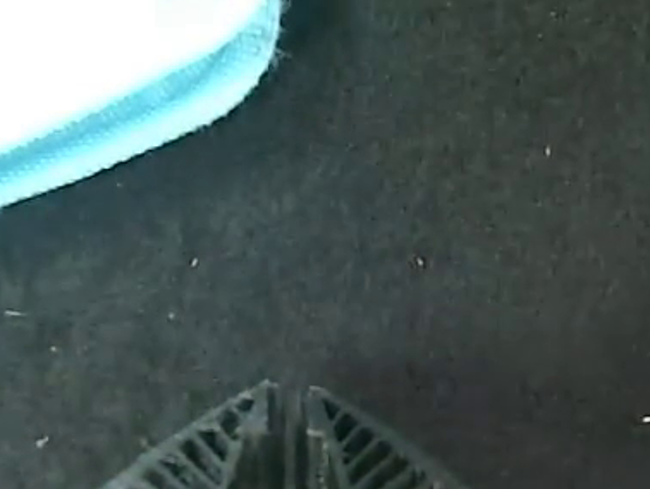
Distance of the surface at (177, 205) from the lens? (in centimetres)

around 15.2 centimeters

From the camera, how far is the surface at (379, 324)? (in centimetres)

around 14.7 centimeters

From the camera, how far is the surface at (55, 448)? (in centimetres)

around 14.8 centimeters

distance the surface at (379, 324) and the surface at (66, 436)
(in centimetres)

around 6.3 centimeters

distance from the surface at (551, 66) to the surface at (367, 117)? (in centimetres)

around 3.6 centimeters

